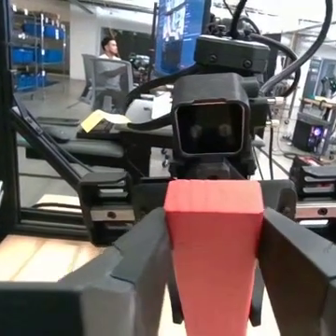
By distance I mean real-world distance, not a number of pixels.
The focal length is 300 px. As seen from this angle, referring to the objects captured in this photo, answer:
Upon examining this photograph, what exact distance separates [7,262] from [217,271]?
501 millimetres

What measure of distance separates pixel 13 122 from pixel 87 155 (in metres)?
0.41

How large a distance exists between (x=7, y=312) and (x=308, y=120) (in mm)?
5059

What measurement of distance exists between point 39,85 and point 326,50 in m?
4.83

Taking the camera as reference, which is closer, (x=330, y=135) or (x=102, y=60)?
(x=102, y=60)

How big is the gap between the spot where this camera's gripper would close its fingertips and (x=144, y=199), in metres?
0.09

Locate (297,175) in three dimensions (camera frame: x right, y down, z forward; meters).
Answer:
(0.088, 0.005, 0.201)

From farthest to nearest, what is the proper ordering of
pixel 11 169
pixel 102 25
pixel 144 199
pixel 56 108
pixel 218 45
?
pixel 102 25 → pixel 56 108 → pixel 11 169 → pixel 218 45 → pixel 144 199

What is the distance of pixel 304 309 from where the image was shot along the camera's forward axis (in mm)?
72

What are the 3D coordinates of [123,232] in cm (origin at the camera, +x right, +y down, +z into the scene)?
(-3.4, 5.0, 23.8)

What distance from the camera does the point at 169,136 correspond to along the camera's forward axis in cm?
92.9

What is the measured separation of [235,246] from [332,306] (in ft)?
0.13

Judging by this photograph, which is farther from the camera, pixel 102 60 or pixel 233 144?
pixel 102 60

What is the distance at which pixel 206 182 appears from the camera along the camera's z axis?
3.91 inches

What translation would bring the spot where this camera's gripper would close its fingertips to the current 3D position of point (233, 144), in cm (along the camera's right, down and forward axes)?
(3.0, -3.5, 10.3)

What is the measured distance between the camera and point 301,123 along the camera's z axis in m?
4.63

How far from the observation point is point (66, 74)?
5.20 meters

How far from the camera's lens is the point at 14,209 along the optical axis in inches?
22.38

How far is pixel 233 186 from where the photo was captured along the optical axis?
0.10m

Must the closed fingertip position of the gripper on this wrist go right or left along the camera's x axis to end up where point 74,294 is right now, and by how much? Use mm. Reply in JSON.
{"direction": "left", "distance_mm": 28}

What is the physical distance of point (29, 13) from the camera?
15.861 ft

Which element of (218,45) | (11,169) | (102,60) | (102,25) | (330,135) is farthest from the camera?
(102,25)

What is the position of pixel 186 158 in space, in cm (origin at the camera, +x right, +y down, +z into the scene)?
(1.3, -0.7, 21.6)

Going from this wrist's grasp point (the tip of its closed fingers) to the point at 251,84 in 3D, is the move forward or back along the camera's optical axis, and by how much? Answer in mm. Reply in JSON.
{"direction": "forward", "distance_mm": 91}

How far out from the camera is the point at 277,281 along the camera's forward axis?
0.09 metres

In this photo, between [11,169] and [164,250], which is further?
[11,169]

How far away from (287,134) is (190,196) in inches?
208.24
